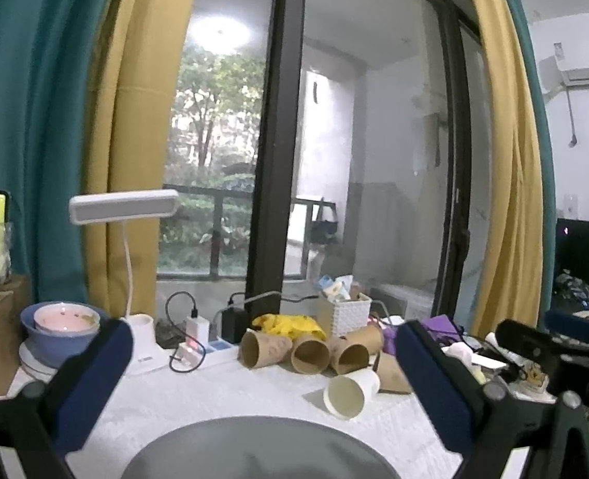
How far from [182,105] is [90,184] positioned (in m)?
0.303

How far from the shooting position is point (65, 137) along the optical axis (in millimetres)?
396

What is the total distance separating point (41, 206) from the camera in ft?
1.404

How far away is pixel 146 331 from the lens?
520 mm

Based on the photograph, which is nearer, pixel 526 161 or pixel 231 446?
pixel 231 446

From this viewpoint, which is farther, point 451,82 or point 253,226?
point 451,82

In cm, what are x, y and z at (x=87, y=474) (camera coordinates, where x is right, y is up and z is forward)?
(-21.4, -25.9, 21.7)

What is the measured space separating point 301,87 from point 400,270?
707 millimetres

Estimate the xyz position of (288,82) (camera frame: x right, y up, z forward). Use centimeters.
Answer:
(-0.7, 38.4, 71.4)

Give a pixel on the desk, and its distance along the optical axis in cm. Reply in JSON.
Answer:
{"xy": [212, 397], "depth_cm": 45.0}

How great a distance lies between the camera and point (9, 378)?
0.958 ft

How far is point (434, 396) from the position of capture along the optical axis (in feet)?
0.276

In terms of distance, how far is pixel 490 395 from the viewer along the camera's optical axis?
0.226 feet

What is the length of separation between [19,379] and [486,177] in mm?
1747

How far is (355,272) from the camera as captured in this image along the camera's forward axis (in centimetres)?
96.6

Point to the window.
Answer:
(367, 132)

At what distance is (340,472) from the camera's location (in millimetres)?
305

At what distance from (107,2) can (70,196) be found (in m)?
0.348

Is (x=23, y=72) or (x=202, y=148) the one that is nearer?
(x=23, y=72)
